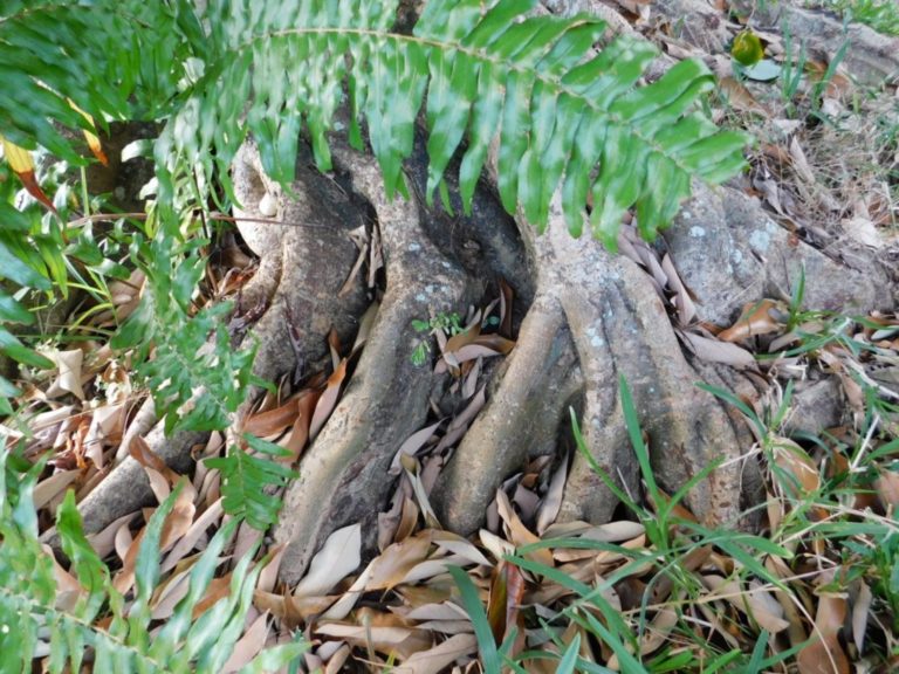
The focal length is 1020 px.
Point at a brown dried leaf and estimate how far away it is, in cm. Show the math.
Location: (379, 638)
Edges: (315, 628), (430, 645)
Size in the image = √((430 − 315)² + (645 − 628)²) = 116 px
True size ≈ 11.6 cm
Depth = focal length × true size ÷ size in the image = 1020 × 11.6 ÷ 116 = 102.0 cm
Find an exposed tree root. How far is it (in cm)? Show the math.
Location: (372, 385)
Edges: (295, 578), (421, 213)
Size in the image = √((421 − 295)² + (578 − 213)²) = 386 px
True size ≈ 42.1 cm
Depth = focal length × true size ÷ size in the image = 1020 × 42.1 ÷ 386 = 111.2 cm
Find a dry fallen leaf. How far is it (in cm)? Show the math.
Location: (328, 399)
Edges: (310, 437), (345, 358)
Size in the image = √((345 − 310)² + (437 − 358)²) = 86 px
True size ≈ 9.5 cm
Depth = focal length × true size ÷ size in the image = 1020 × 9.5 ÷ 86 = 112.7 cm
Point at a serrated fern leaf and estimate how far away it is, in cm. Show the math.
Location: (253, 481)
Edges: (251, 435), (254, 528)
Size in the image = √((254 − 251)² + (528 − 435)²) = 93 px
True size ≈ 9.0 cm
Depth = focal length × true size ÷ size in the image = 1020 × 9.0 ÷ 93 = 98.7 cm
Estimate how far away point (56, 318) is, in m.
1.277
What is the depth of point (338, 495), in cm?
109.8
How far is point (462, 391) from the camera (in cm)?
114.6
